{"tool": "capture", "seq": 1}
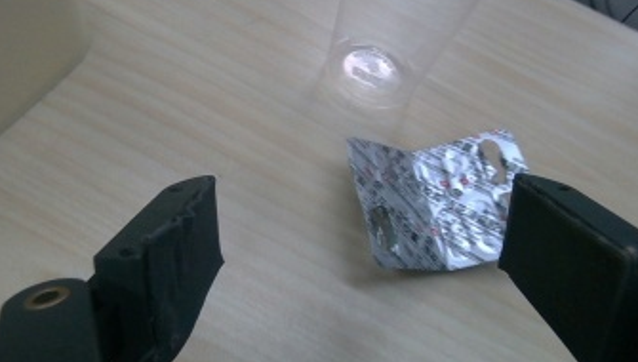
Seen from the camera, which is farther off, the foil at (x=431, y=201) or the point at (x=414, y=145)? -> the point at (x=414, y=145)
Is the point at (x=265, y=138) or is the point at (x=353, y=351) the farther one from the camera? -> the point at (x=265, y=138)
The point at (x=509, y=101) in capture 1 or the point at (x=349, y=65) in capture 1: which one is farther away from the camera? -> the point at (x=509, y=101) in capture 1
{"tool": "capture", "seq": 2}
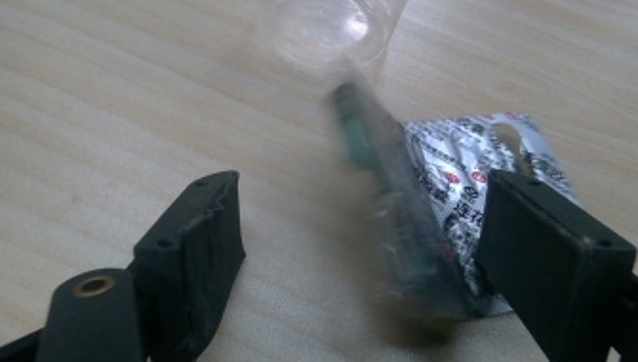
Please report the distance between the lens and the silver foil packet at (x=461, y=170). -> 107 mm
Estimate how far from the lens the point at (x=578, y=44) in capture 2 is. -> 168 mm
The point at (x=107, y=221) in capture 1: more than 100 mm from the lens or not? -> yep
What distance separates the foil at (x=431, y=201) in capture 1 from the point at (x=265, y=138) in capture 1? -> 78 mm
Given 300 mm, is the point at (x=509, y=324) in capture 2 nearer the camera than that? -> yep
